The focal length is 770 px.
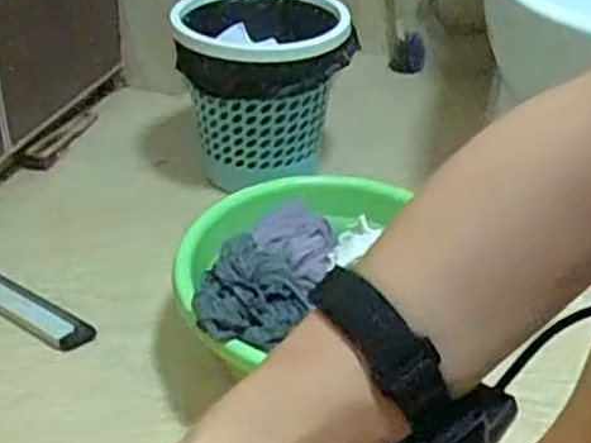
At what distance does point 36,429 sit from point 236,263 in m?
0.280

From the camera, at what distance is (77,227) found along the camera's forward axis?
110.5 centimetres

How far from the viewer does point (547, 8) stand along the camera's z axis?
1097mm

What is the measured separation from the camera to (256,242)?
898mm

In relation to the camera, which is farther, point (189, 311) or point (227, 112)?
point (227, 112)

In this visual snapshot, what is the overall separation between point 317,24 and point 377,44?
0.353m

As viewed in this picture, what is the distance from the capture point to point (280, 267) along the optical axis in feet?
2.847

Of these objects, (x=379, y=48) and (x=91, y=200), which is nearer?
(x=91, y=200)

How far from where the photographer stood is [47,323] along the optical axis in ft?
3.139

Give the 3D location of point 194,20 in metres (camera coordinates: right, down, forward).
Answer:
(-0.151, -0.298, 1.130)

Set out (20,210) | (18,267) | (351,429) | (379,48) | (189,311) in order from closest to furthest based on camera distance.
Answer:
(351,429), (189,311), (18,267), (20,210), (379,48)

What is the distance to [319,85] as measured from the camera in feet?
3.584

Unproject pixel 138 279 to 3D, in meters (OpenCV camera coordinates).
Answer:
(-0.210, 0.077, 1.034)

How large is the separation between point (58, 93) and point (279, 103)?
0.377 m

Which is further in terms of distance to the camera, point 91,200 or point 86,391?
point 91,200

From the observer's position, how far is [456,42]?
62.31 inches

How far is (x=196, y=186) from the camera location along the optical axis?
119.3cm

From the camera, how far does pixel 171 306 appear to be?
987 mm

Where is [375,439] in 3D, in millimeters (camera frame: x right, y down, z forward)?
(32, 87, 313)

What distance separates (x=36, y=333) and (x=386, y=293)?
0.725 meters

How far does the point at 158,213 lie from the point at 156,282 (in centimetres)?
14.9

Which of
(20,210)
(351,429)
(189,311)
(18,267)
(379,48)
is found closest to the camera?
(351,429)

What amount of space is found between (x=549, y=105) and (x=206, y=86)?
77.9 cm
